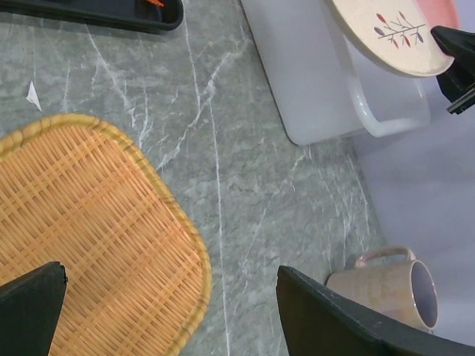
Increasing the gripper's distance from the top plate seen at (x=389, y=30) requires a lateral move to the left.
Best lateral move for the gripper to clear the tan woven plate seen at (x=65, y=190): right.
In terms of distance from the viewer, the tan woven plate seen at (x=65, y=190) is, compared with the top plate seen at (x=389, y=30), closer.
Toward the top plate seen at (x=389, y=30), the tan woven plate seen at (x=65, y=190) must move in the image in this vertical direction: up.
